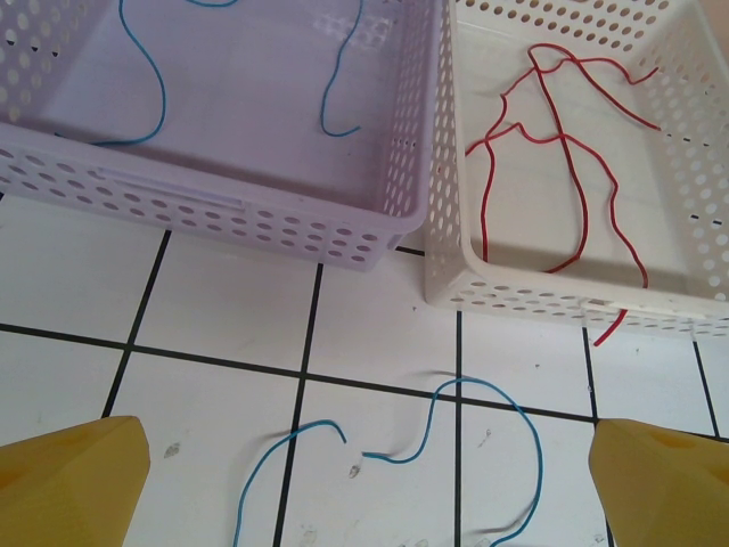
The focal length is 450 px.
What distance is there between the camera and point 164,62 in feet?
1.110

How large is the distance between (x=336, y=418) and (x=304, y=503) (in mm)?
47

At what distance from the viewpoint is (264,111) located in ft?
1.118

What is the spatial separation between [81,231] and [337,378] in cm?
18.0

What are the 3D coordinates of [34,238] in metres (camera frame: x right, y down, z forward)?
(-0.194, -0.022, 0.264)

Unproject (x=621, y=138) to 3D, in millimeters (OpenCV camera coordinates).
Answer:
(249, -132, 428)

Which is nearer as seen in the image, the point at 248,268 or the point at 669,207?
the point at 248,268

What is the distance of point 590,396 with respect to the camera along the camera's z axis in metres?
0.308

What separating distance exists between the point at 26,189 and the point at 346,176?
200mm

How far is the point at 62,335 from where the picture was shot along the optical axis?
0.808 ft

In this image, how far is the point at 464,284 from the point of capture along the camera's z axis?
0.850 feet

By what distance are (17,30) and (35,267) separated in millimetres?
142

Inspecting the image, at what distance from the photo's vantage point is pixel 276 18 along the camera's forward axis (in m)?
0.385

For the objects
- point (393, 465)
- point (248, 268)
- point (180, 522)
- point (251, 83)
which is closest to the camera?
point (180, 522)

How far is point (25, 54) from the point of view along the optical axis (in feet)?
0.897

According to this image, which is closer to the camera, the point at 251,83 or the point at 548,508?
the point at 548,508

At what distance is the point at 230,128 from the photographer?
32.7 centimetres

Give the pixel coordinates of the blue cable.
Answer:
(522, 413)
